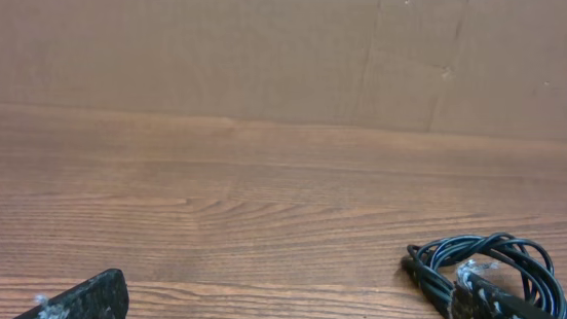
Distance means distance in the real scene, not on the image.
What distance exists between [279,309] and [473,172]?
39.0 centimetres

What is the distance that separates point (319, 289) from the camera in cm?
29.5

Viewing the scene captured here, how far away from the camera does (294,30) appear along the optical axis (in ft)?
1.806

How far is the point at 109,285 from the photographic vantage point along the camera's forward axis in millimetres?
86

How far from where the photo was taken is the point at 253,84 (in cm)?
59.0

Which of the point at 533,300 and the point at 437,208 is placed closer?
the point at 533,300

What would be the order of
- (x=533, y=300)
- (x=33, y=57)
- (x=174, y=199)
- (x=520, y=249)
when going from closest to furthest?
(x=533, y=300), (x=520, y=249), (x=174, y=199), (x=33, y=57)

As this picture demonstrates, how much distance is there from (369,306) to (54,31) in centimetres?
61.1

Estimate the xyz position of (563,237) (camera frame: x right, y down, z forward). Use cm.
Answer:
(33.5, 9.3, 38.4)

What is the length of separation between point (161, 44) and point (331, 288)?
18.47 inches

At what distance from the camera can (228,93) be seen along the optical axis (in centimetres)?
59.7

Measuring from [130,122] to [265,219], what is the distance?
32.6 centimetres

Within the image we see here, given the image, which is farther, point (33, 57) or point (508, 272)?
point (33, 57)

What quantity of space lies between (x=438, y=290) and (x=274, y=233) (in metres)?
0.165

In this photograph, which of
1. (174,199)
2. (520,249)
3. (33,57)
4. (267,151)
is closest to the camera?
(520,249)

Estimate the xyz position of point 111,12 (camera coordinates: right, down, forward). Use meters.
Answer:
(-0.271, -0.230, 0.535)

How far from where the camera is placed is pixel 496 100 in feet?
2.001

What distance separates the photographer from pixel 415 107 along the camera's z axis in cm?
61.4

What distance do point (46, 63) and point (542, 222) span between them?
2.558ft

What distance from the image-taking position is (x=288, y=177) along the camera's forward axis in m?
0.453

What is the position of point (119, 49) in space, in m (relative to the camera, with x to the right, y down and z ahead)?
(-0.270, -0.180, 0.560)

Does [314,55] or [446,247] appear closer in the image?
[446,247]

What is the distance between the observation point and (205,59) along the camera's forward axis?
0.570 m
